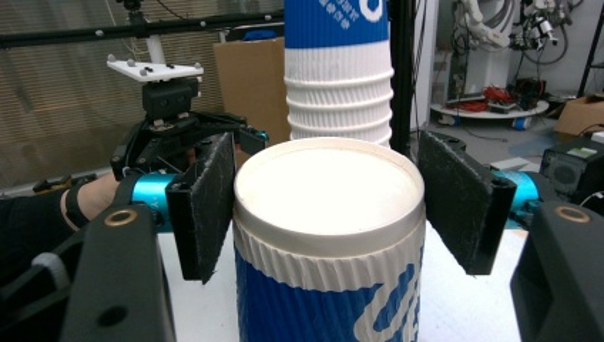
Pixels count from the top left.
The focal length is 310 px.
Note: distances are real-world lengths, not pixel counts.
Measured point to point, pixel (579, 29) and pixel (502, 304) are 332 cm apart.
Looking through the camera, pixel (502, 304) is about 35 cm away.
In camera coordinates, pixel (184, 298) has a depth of 41 cm.
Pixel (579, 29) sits 258 cm from the camera.
